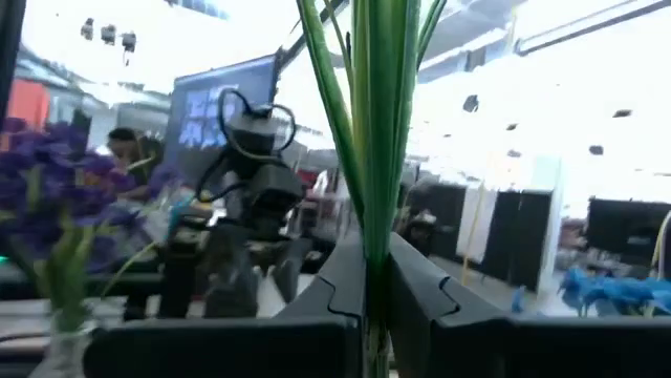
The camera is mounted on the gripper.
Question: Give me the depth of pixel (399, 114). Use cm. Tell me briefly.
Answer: The depth is 8.3 centimetres.

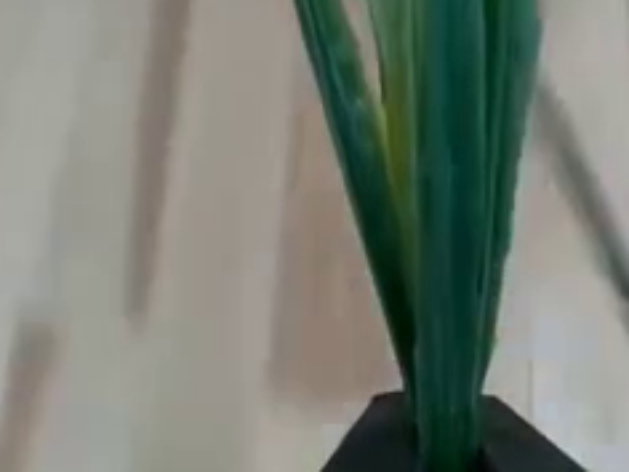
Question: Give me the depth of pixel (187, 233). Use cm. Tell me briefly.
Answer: The depth is 31.7 centimetres.

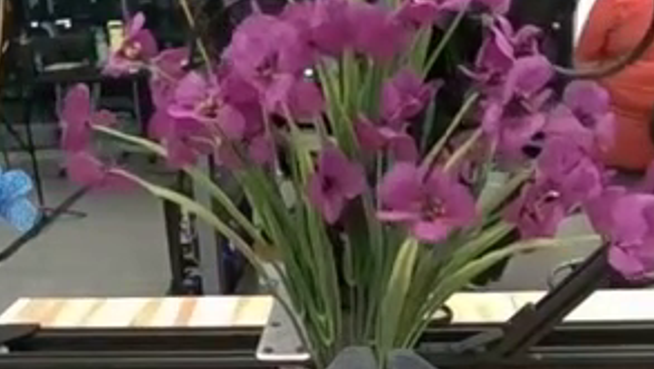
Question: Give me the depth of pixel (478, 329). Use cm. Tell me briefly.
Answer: The depth is 68.1 centimetres.

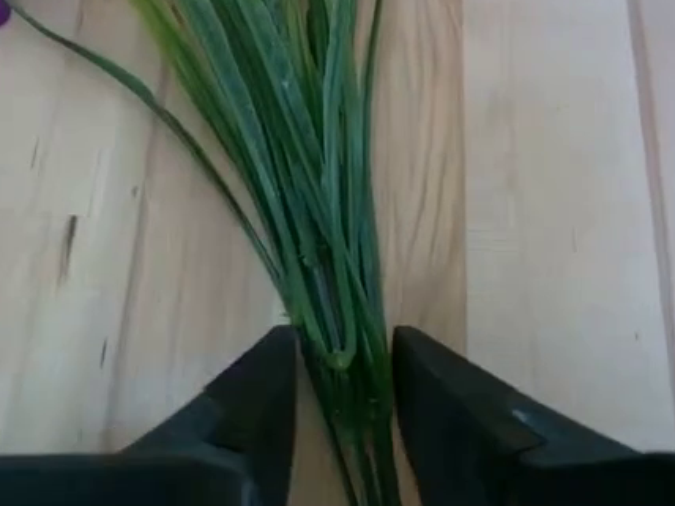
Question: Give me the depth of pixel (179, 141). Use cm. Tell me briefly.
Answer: The depth is 12.3 centimetres.

